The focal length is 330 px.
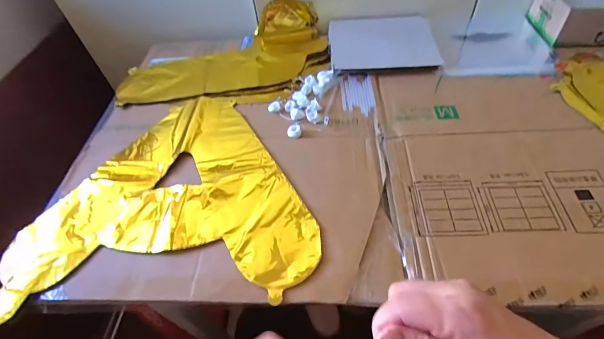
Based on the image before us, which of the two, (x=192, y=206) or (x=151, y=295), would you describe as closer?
(x=151, y=295)

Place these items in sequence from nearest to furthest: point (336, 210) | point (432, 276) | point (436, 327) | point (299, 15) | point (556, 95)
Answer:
1. point (436, 327)
2. point (432, 276)
3. point (336, 210)
4. point (556, 95)
5. point (299, 15)

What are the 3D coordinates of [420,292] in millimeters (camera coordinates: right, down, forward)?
(80, 82, 223)

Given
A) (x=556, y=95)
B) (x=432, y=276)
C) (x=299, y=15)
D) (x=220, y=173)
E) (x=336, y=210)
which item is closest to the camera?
(x=432, y=276)

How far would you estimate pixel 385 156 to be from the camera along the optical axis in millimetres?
487

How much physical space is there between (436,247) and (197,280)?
0.937ft

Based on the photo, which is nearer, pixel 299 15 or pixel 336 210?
pixel 336 210

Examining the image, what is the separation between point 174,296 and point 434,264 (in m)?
0.302

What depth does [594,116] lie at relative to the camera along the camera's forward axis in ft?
1.617

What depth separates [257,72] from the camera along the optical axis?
2.143ft

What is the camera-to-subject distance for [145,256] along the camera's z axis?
0.419 metres

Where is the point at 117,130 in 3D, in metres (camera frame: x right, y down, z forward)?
(-0.326, -0.069, 0.587)

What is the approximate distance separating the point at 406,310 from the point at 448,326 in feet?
0.087

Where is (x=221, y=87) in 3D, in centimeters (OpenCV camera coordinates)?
(-15.3, -15.6, 63.0)

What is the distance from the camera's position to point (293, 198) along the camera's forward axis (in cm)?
44.8

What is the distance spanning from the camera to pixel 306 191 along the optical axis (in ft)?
1.501

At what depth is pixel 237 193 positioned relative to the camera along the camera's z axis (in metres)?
0.462

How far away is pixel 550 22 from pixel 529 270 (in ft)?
1.743

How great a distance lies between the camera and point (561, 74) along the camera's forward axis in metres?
0.571

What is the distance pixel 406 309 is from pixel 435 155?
307 mm

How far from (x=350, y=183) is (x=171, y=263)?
0.831 ft

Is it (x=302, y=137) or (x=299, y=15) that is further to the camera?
(x=299, y=15)

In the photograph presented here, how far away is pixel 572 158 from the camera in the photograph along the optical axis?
0.457m
